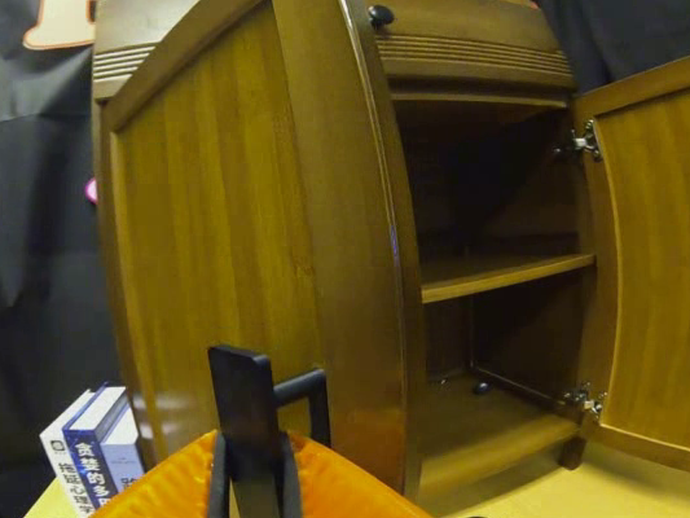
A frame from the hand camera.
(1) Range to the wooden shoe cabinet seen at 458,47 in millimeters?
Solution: 374 mm
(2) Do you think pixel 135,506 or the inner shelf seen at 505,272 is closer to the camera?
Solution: Pixel 135,506
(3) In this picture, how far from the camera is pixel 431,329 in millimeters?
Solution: 773 mm
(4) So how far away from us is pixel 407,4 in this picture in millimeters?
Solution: 362 mm
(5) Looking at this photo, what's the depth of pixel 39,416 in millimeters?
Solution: 533 mm
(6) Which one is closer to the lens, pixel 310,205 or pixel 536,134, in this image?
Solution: Pixel 310,205
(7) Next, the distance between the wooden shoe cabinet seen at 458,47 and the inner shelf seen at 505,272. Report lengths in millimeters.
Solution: 279 mm
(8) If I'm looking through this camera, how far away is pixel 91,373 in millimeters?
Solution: 614 mm
